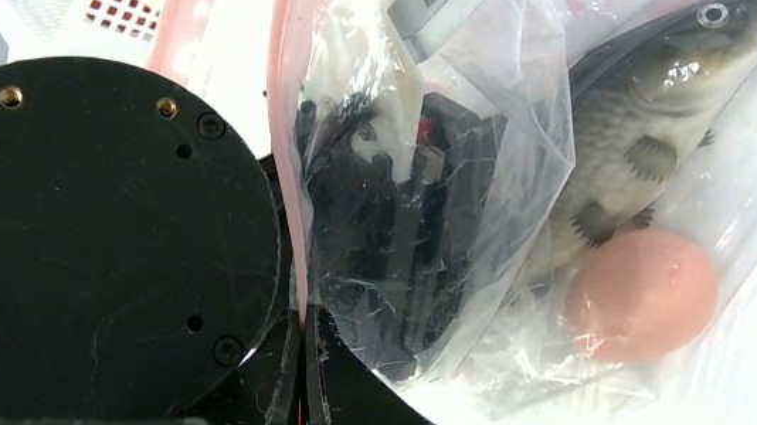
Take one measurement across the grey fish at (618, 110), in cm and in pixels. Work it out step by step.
Physical size ≈ 5.7 cm
Edge pixels: (570, 74), (683, 160)
Apparent size = sqrt((683 - 570)^2 + (160 - 74)^2) = 142 px
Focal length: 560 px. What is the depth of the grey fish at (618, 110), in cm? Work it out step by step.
Depth = focal length * physical size / apparent size = 560 * 5.7 / 142 = 22.5 cm
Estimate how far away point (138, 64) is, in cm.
44.6
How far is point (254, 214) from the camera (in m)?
0.126
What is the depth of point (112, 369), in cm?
10.8
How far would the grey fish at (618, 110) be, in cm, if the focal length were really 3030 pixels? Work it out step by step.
Depth = focal length * physical size / apparent size = 3030 * 5.7 / 142 = 121.6 cm
